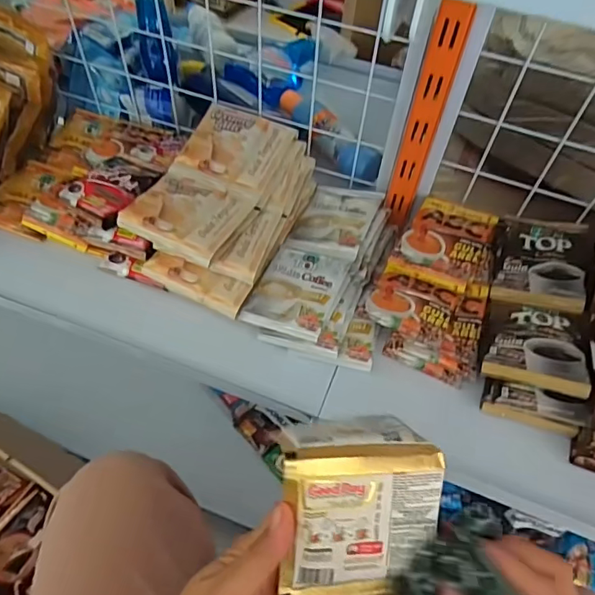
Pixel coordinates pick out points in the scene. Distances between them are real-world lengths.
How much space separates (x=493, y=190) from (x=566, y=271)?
0.396ft

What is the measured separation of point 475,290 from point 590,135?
0.650 feet

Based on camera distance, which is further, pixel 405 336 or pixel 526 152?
pixel 526 152

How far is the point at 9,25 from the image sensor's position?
1.977ft

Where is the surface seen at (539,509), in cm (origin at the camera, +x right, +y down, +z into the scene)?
(21.9, 19.2, 44.1)

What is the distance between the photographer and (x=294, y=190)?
0.572 metres

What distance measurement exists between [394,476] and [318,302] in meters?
0.249

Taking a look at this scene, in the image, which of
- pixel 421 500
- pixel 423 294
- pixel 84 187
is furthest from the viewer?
pixel 84 187

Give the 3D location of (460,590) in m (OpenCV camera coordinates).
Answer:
(0.085, 0.153, 0.255)

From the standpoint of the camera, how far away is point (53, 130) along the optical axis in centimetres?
66.9

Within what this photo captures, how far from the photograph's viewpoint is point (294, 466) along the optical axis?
0.247m

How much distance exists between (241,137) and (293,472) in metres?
0.420

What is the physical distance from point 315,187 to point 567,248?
0.289m

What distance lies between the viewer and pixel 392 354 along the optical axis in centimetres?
50.0

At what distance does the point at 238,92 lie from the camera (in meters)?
0.699

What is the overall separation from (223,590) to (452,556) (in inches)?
4.57

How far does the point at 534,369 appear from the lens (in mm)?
436

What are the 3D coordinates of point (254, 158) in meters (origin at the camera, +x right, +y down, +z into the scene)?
(-0.048, -0.157, 0.550)

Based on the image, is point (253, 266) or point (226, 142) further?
point (226, 142)

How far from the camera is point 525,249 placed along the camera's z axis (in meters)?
0.527

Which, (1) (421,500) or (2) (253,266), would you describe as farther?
(2) (253,266)

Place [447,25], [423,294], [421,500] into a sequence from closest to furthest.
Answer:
[421,500], [447,25], [423,294]

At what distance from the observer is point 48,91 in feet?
2.002
